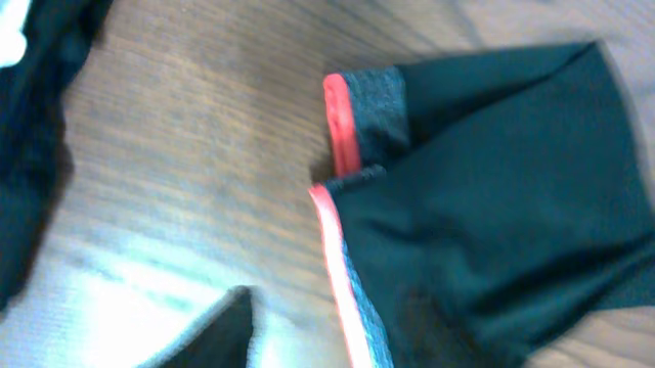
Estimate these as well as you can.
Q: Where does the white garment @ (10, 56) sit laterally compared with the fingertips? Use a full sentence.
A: Compared with the fingertips, the white garment sits off to the side by 12.4 cm to the left.
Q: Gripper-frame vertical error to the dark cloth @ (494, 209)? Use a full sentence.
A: The up/down offset of the dark cloth @ (494, 209) from the tool axis, in the tool frame, is 5.2 cm down.
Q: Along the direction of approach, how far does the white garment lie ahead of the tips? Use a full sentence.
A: Along where the gripper points, the separation between its tips and the white garment is 6.7 cm.
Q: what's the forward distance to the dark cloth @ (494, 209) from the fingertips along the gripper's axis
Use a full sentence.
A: Only counting the approach direction, the dark cloth @ (494, 209) is forward of the fingertip plane by 14.2 cm.
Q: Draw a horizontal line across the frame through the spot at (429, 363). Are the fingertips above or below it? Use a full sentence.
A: In the frame, the fingertips are above the spot at (429, 363).
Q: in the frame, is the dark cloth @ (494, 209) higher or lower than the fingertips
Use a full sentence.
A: The dark cloth @ (494, 209) is higher in the frame.
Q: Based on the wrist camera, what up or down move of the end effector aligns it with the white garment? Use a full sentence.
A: Aligning the fingers with the white garment, as seen in the wrist camera, takes a vertical move of 6.0 cm up.
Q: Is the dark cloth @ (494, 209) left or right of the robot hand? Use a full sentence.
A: The lateral correction needed for the dark cloth @ (494, 209) is to the right.
